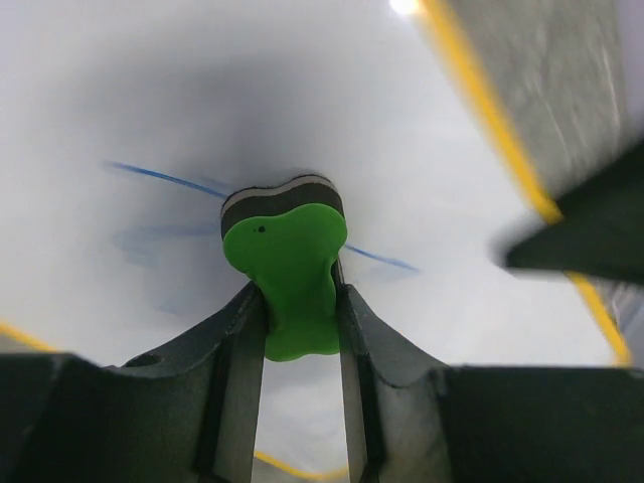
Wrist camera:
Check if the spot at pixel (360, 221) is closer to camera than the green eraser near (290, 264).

no

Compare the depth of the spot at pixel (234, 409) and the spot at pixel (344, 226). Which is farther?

spot at pixel (344, 226)

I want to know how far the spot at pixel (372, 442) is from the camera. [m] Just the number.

0.060

